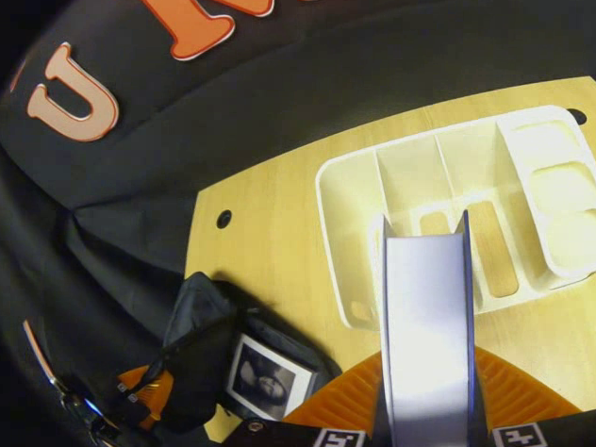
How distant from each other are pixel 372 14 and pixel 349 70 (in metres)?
0.127

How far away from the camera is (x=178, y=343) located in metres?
0.347

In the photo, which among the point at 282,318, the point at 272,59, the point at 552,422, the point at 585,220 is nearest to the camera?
the point at 552,422

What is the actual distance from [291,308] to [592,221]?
1.605 ft

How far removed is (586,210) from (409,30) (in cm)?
37.3

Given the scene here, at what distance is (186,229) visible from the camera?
1055 millimetres

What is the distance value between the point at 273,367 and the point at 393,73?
1.933 ft

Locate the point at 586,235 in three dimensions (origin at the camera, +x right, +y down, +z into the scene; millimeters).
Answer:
(277, 13, 197)

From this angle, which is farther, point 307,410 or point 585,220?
point 585,220

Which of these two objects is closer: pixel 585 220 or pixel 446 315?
pixel 446 315

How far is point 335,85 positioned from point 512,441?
554mm

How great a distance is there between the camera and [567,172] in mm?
222

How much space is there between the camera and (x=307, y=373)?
0.418 meters

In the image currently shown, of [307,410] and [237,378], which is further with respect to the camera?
[237,378]

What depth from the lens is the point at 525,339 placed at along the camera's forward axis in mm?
283

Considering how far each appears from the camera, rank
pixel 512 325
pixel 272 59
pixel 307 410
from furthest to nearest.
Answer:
pixel 272 59, pixel 512 325, pixel 307 410

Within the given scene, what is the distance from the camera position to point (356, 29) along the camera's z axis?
0.355 meters

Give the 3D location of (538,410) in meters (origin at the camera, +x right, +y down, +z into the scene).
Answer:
(0.069, 0.073, 0.058)

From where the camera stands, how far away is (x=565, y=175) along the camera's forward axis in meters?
0.223

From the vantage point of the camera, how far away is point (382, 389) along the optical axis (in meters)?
0.103

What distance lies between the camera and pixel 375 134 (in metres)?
0.589

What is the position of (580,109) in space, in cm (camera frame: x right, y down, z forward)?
(49.4, -26.0, 34.3)

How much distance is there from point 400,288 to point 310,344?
1.326 ft
